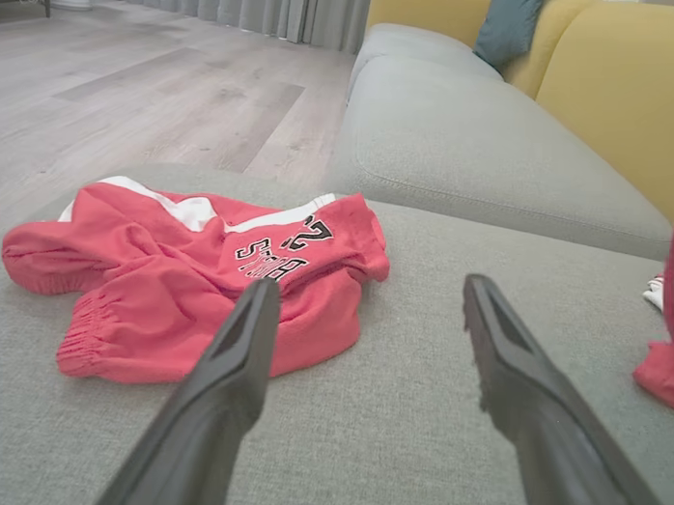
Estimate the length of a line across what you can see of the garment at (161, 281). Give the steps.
Physical size ≈ 21.4 cm
Edge pixels: (6, 270), (359, 297)
Apparent size = √((359 - 6)² + (297 - 270)²) = 354 px
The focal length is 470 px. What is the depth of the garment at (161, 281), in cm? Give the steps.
Distance from the camera = focal length · physical size / apparent size = 470 · 21.4 / 354 = 28.4 cm
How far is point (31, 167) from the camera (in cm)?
115.2
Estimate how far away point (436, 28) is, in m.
2.677
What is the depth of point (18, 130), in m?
1.300
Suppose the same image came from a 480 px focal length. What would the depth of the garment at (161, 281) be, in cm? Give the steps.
Distance from the camera = focal length · physical size / apparent size = 480 · 21.4 / 354 = 29.0 cm
